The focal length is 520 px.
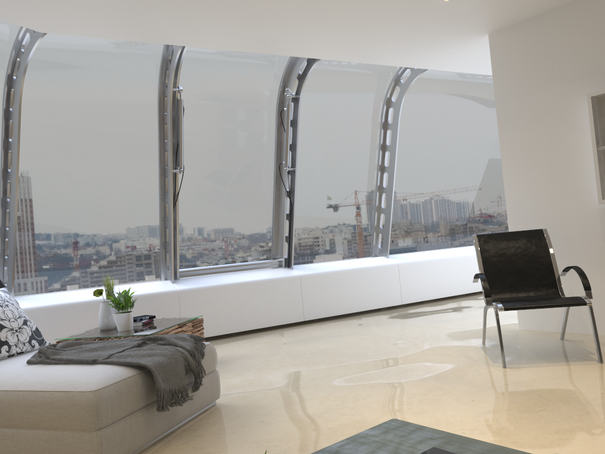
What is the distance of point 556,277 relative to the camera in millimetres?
4325

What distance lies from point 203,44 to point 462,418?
3758 millimetres

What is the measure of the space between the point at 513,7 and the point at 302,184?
129 inches

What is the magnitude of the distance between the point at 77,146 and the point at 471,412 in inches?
183

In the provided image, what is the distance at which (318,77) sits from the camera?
21.4 feet

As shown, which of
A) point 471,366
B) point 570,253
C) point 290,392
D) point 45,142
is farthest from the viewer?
point 45,142

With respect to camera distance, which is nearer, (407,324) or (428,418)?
(428,418)

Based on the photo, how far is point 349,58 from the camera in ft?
18.0

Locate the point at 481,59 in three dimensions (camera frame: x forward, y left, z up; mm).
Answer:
(5907, -2022, 1888)

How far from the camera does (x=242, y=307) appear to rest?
6193 mm

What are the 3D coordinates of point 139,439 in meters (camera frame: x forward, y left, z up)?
(2.69, 0.84, -1.09)

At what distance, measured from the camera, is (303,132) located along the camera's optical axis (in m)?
6.77

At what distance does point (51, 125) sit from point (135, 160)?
35.8 inches

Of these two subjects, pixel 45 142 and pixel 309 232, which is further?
pixel 309 232

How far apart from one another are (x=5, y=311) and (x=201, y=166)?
315 cm

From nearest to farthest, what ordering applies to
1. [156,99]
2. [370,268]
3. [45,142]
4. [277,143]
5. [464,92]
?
[45,142] → [156,99] → [277,143] → [370,268] → [464,92]

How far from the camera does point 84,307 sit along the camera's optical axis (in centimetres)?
540

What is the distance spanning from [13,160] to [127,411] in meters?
3.52

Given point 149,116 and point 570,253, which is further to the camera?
point 149,116

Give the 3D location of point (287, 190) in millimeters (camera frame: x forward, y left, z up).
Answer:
(6711, 193, 465)

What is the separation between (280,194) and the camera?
6.69 metres

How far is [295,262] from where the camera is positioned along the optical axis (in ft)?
23.4

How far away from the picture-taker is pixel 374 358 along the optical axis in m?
4.40
